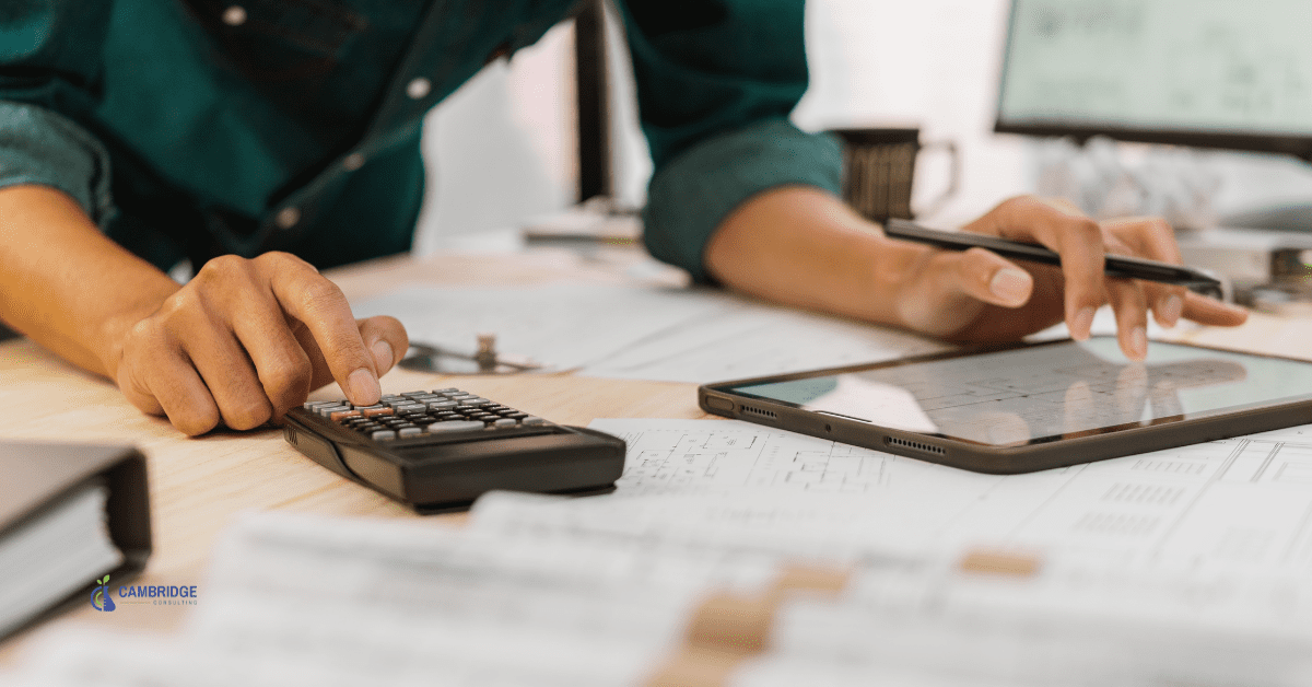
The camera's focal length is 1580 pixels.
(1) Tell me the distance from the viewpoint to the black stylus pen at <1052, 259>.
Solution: around 78.8 centimeters
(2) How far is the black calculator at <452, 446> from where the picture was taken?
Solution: around 57.1 centimeters
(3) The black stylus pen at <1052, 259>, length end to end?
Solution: around 17.0 centimeters
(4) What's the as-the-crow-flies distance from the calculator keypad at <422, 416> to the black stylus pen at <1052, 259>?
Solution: around 34.5 centimeters
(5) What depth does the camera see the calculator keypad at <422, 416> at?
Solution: around 61.0 centimeters
